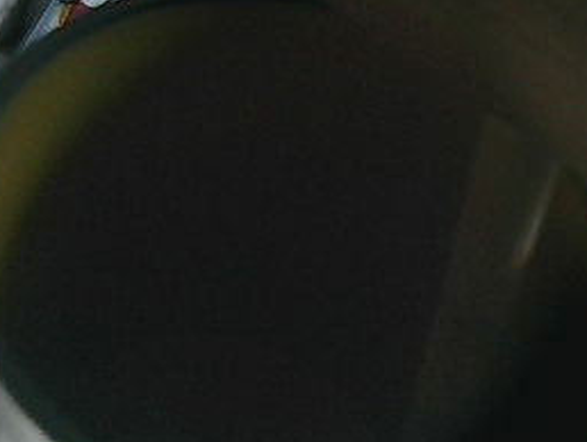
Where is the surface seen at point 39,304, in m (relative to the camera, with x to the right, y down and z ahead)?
(-0.037, 0.012, 0.156)

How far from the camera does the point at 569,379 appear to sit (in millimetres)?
139

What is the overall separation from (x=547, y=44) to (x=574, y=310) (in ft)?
0.148

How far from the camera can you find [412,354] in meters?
0.181

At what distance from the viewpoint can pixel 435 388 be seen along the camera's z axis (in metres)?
0.152

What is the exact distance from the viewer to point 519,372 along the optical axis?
14.6 centimetres

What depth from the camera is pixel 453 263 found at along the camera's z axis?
143 mm

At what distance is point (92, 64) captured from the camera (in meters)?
0.147

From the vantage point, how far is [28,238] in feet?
0.488

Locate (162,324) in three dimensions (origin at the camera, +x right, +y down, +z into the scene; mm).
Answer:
(-22, 17, 176)

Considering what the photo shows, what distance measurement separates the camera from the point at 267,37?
6.16 inches

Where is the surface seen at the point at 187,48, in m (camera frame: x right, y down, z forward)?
(-0.015, -0.025, 0.154)

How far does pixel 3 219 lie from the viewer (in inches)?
5.50
